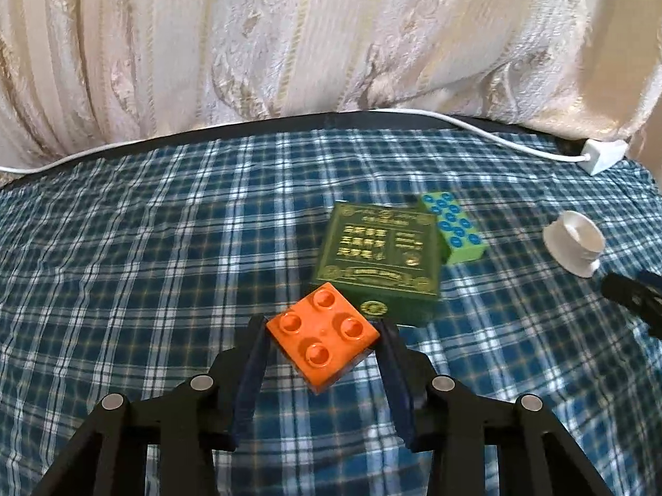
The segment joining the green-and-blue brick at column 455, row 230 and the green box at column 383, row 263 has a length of 7.6 cm.
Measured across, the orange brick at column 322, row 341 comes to 3.0 cm.
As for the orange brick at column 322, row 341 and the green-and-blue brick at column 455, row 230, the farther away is the green-and-blue brick.
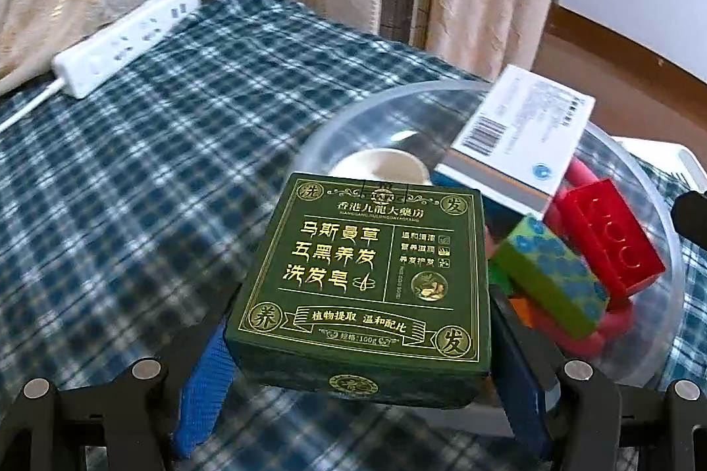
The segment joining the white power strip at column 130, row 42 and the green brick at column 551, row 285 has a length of 40.9 cm.
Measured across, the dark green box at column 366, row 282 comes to 6.4 cm.
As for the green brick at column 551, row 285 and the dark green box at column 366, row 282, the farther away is the green brick.
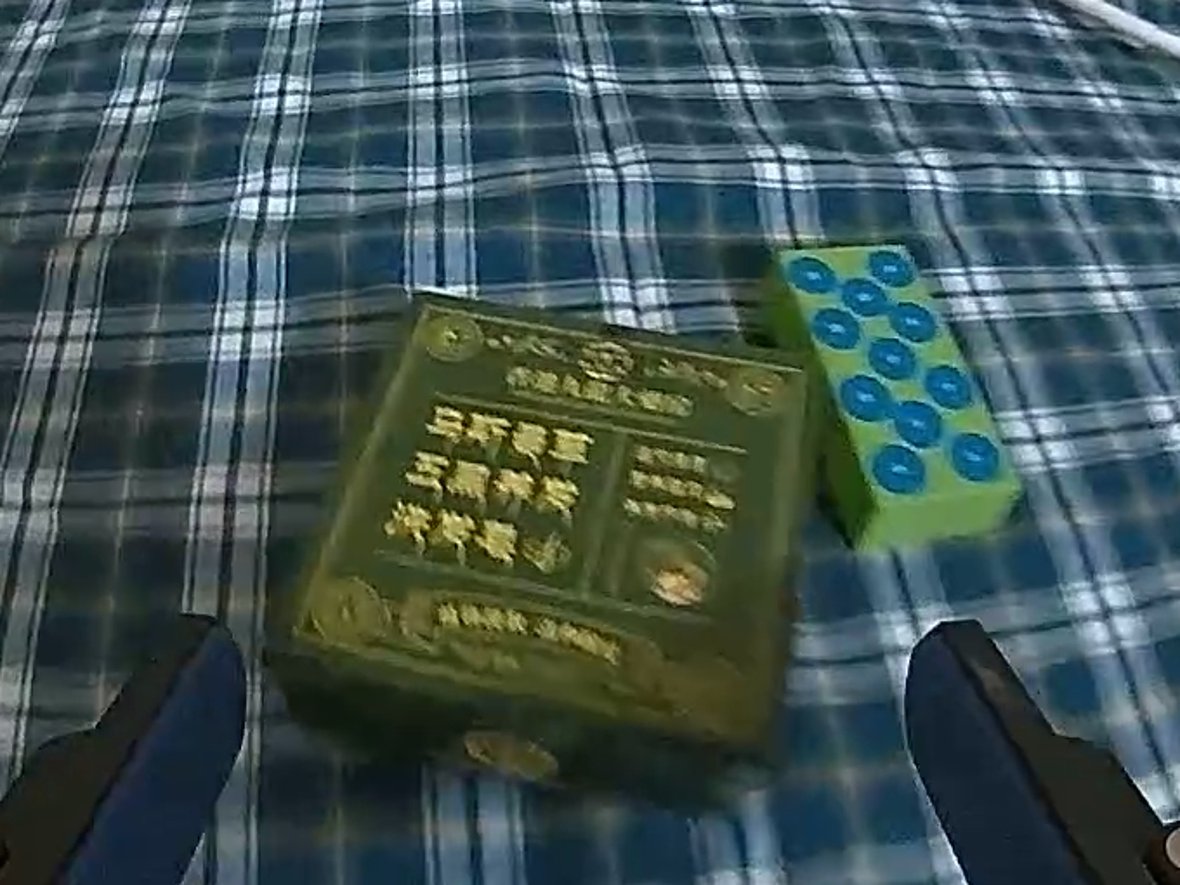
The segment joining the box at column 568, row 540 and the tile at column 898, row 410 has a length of 7.2 cm.
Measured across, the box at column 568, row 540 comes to 6.3 cm.
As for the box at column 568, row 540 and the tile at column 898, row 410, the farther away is the tile.
